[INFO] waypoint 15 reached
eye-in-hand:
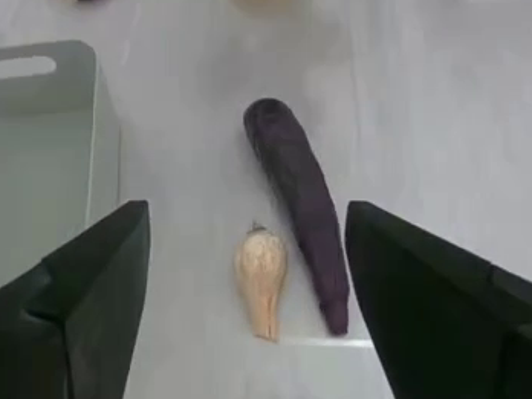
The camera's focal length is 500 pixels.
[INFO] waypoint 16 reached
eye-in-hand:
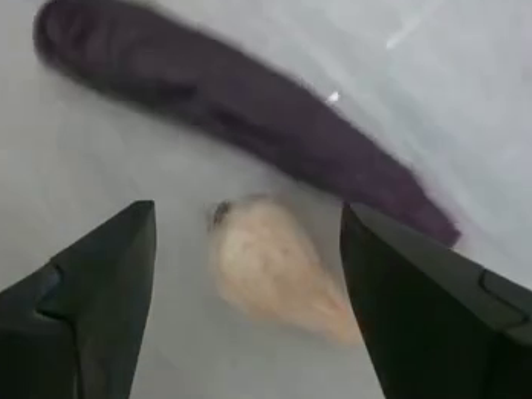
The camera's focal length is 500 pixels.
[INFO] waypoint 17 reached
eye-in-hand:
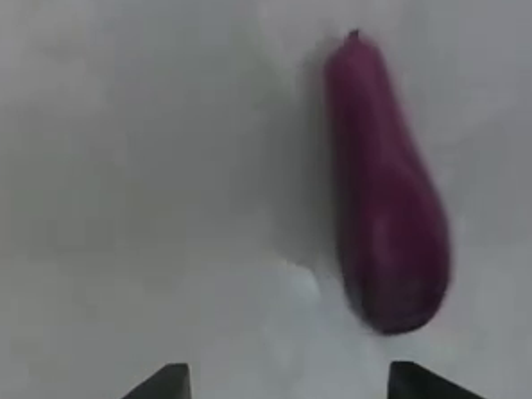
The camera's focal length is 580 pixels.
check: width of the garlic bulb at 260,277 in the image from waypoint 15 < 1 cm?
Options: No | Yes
No
